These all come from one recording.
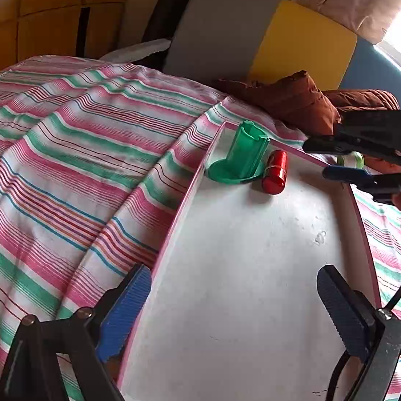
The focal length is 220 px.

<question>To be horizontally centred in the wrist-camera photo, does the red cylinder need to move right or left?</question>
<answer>Left</answer>
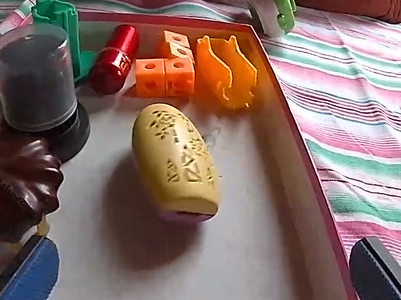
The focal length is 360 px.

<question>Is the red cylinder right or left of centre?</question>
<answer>Left</answer>
